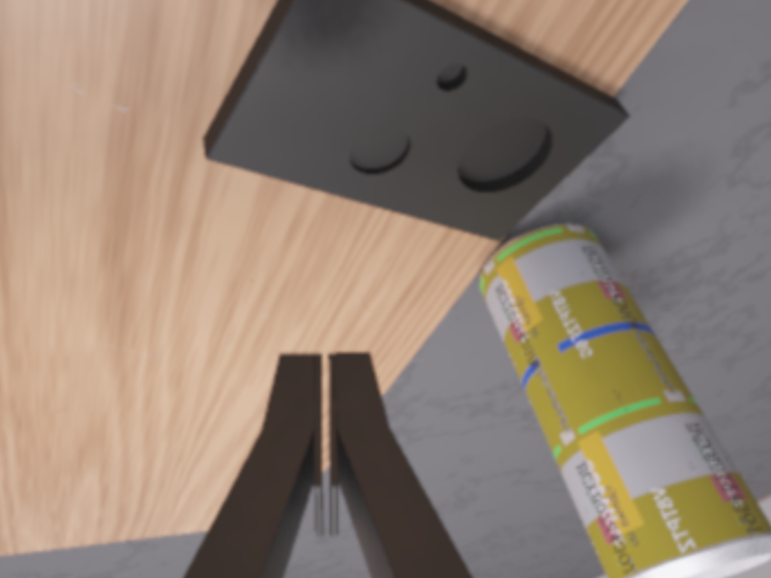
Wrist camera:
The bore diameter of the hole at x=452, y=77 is 0.01 m.
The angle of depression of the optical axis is 33°.
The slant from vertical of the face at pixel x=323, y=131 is 90°.
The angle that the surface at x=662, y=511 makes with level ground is 90°.
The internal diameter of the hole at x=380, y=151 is 0.02 m.
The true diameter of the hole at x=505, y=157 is 0.03 m.
